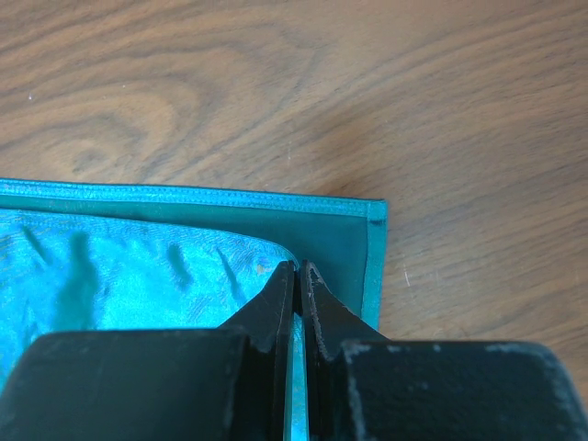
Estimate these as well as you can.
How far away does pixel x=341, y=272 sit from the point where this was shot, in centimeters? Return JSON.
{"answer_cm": 17.9}
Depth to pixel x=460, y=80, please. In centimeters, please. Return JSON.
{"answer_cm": 15.8}
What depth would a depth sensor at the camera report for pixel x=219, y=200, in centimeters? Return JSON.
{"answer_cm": 17.8}
